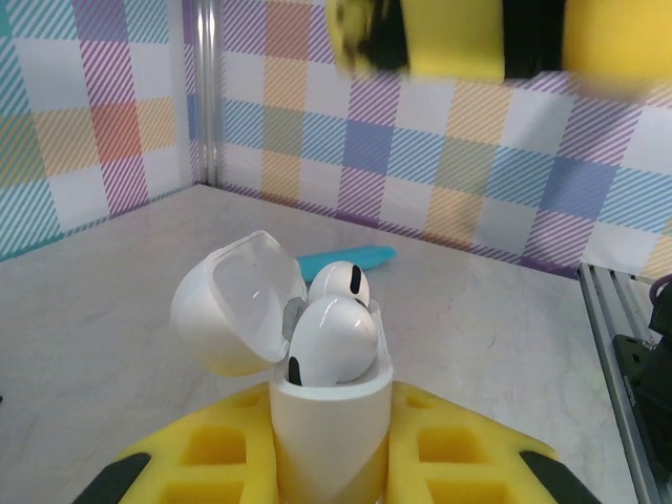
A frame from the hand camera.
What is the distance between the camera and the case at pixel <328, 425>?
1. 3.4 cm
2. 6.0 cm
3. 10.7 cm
2.
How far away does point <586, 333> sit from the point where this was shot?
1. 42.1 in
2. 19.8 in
2.
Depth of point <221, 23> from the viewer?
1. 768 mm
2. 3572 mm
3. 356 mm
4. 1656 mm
1.
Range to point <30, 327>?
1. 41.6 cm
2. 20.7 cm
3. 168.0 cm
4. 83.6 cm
1.
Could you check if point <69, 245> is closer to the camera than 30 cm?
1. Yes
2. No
2.
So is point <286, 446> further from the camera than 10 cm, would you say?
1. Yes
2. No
2.
